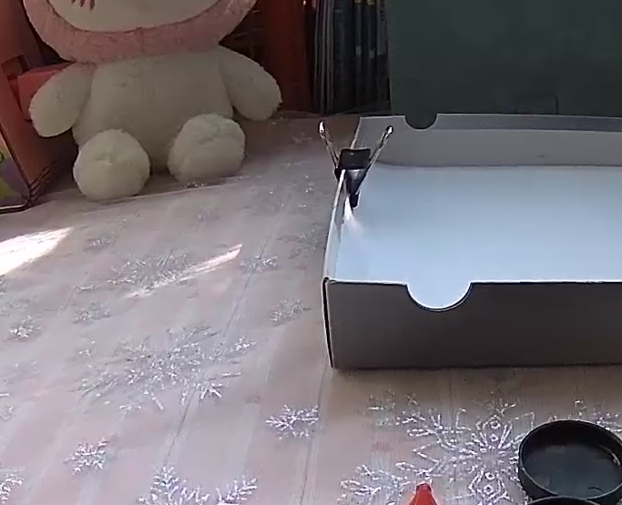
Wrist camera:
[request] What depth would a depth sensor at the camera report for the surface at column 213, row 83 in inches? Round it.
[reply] Its depth is about 18 inches.
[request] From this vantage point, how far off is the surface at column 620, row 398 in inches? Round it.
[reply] Roughly 8 inches.
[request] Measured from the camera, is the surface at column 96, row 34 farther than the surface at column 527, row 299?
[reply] Yes
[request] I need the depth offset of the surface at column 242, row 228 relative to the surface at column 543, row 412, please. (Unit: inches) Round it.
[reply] 6 inches farther.
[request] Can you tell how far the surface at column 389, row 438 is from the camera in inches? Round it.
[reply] Its depth is about 8 inches.
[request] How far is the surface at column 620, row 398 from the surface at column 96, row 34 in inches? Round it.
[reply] Close to 15 inches.
